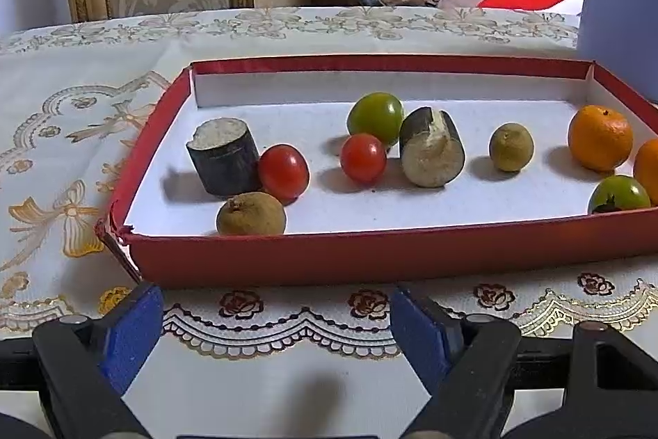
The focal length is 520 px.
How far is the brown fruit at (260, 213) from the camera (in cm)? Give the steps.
True size ≈ 2.9 cm
Endpoints: (218, 213), (284, 213)
Apparent size = 284 − 218 = 66 px
Depth = focal length × true size ÷ apparent size = 520 × 2.9 ÷ 66 = 22.8 cm
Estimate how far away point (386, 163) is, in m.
0.280
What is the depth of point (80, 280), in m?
0.221
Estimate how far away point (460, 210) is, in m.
0.258
